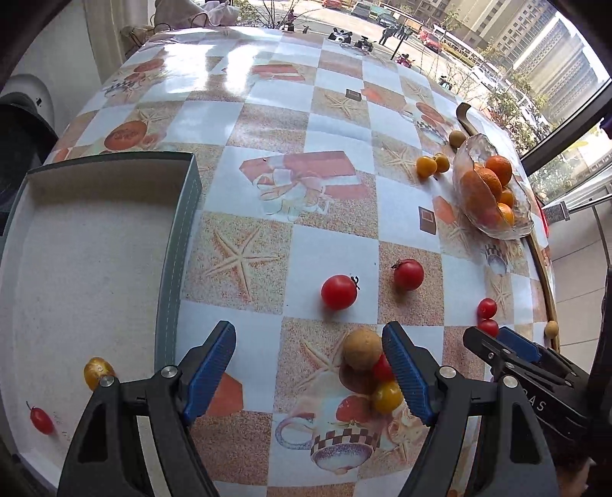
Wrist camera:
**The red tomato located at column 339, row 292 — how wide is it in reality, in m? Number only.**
0.022

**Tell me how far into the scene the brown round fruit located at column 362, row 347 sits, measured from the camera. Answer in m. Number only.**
0.129

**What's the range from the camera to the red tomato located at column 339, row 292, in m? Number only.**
0.139

